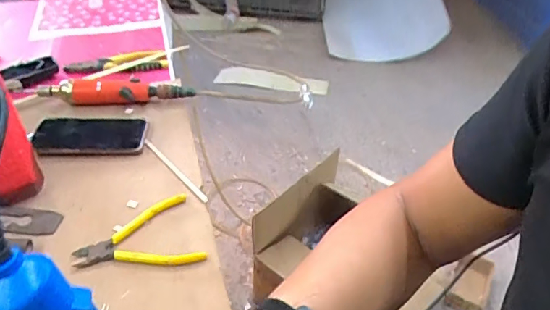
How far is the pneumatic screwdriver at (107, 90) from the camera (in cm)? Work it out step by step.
Edge pixels: (35, 92), (197, 92)
Physical size parallel to the image plane ≈ 27.0 cm
Apparent size = 197 - 35 = 162 px
Focal length ≈ 450 px
Distance = focal length × physical size / apparent size = 450 × 27.0 / 162 = 75.0 cm
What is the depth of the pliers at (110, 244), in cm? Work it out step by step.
Edge pixels: (71, 264), (207, 254)
Physical size parallel to the image plane ≈ 16.3 cm
Apparent size = √((207 - 71)² + (264 - 254)²) = 136 px
Distance = focal length × physical size / apparent size = 450 × 16.3 / 136 = 53.9 cm
